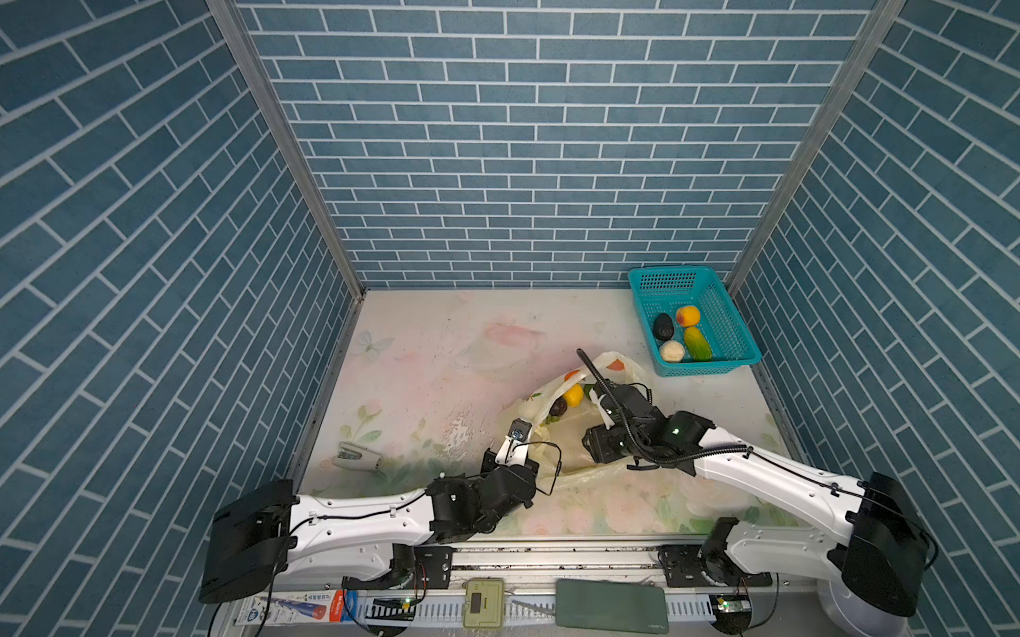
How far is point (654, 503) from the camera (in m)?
0.84
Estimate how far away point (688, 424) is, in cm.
58.5
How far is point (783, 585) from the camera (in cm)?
73.4
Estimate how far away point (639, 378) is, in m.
0.81
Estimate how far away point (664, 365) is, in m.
0.95
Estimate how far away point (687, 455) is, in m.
0.56
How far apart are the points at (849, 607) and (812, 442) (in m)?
0.33
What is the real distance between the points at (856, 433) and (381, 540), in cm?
91.3
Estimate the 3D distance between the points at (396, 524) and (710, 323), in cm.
97.7
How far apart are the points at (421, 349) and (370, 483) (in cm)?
37.0
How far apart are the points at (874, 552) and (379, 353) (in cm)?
104.3
